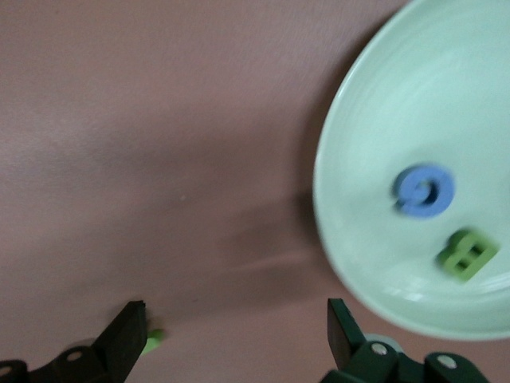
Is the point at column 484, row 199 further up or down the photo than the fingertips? up
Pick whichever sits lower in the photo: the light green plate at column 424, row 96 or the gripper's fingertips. the gripper's fingertips
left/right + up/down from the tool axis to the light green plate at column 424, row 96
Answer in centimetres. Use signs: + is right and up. 10.1, 11.1
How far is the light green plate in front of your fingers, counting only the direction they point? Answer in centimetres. 1.3
